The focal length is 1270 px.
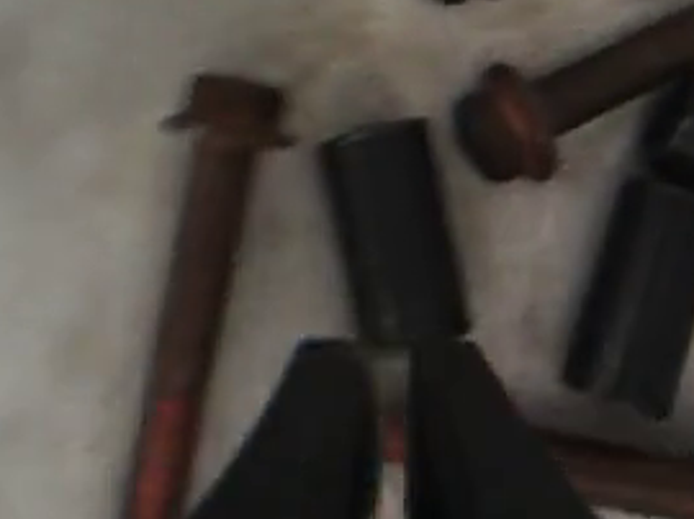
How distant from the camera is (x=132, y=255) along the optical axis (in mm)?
198

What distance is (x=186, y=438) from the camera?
0.626 ft

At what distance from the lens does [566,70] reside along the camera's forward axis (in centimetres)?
19.6

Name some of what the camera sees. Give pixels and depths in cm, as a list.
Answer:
- bolt (199,309): 18.9 cm
- black sleeve (394,235): 18.8 cm

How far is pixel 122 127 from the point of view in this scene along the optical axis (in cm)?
19.8

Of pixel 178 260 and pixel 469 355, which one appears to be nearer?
pixel 469 355

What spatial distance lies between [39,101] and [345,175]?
49 millimetres

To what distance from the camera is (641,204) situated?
193 mm

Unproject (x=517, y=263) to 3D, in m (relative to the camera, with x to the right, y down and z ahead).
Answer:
(0.027, 0.001, 0.206)

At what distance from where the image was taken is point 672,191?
0.192 meters

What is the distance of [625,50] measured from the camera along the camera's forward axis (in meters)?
0.197

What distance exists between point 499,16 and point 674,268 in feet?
0.161

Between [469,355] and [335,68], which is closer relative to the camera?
[469,355]

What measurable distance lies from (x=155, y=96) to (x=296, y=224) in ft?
0.099

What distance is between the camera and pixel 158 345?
0.624 feet

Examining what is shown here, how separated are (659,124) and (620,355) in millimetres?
37

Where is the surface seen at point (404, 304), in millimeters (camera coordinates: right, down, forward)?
(8, 6, 189)

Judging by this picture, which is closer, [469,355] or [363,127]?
[469,355]
